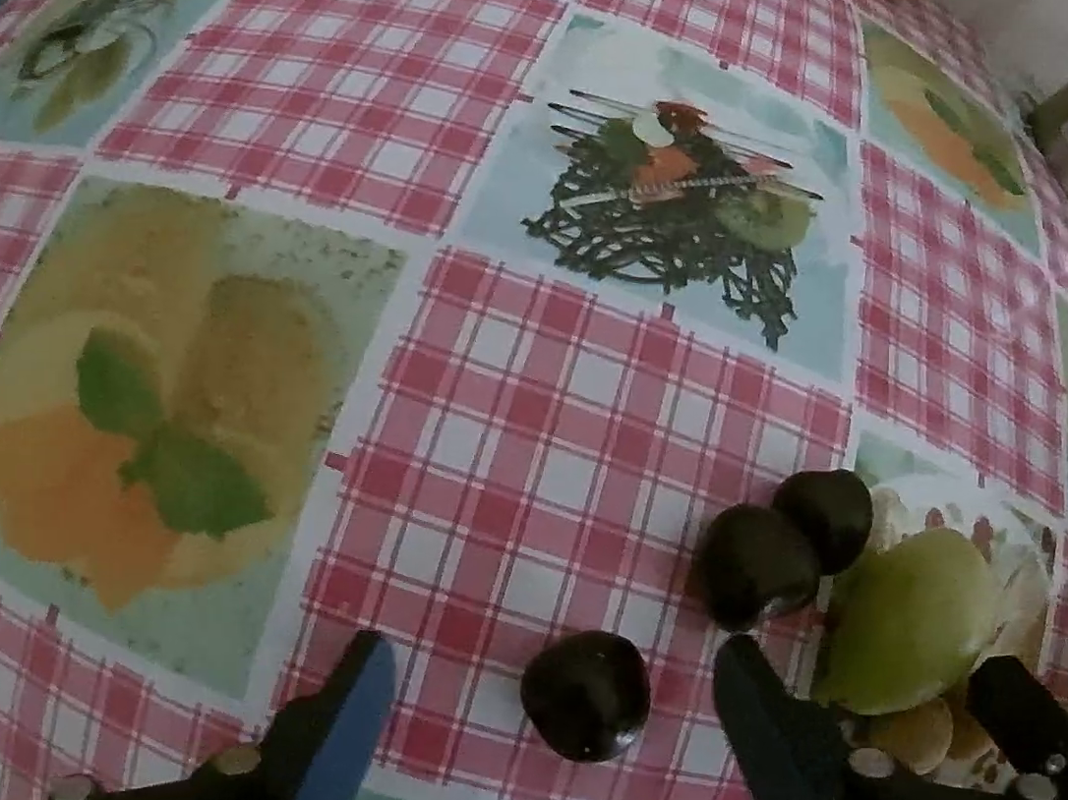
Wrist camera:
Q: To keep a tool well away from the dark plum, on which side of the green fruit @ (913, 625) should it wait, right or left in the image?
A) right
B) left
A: A) right
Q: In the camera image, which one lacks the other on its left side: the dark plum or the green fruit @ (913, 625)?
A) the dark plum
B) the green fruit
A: A) the dark plum
